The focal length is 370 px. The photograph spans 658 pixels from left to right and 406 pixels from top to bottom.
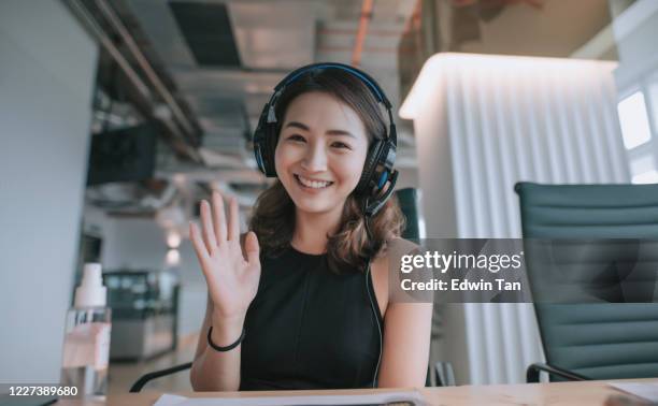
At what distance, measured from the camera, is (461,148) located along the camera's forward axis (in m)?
1.42

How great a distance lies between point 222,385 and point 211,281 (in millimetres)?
190

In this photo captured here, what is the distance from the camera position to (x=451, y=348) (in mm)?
1425

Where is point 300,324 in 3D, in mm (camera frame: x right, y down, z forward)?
(-54, 233, 712)

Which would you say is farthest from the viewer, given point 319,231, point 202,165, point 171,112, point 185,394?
point 202,165

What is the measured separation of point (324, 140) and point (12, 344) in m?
2.27

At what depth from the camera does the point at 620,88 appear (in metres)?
0.77

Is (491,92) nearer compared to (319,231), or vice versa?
(319,231)

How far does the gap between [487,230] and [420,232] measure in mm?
392

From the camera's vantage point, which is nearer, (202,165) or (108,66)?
(108,66)

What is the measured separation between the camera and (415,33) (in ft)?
6.36

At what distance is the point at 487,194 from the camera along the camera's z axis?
1.36 m

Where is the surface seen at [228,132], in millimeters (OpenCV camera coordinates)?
(-1249, -875, 4645)

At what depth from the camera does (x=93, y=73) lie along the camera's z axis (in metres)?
2.87

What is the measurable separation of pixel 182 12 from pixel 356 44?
1.32 meters

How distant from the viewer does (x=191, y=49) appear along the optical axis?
3.00m

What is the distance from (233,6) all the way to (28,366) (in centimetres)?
243

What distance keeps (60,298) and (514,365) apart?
2.59 metres

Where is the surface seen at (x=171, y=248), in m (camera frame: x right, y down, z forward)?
(-3.53, 1.02, 8.38)

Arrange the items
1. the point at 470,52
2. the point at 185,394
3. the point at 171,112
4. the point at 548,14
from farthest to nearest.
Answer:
1. the point at 171,112
2. the point at 470,52
3. the point at 548,14
4. the point at 185,394

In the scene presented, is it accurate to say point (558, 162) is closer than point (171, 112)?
Yes

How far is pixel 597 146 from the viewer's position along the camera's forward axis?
1028 mm

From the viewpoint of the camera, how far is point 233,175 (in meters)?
5.36
